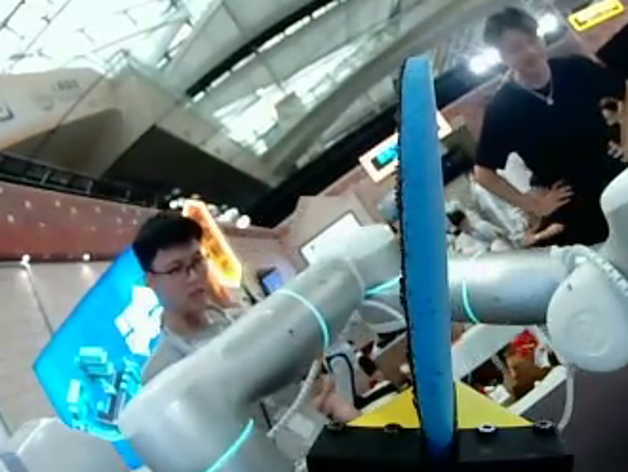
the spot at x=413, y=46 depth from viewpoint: 602 cm
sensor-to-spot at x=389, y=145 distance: 731 cm
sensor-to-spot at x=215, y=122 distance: 593 cm
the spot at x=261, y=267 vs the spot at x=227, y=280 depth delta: 157 cm
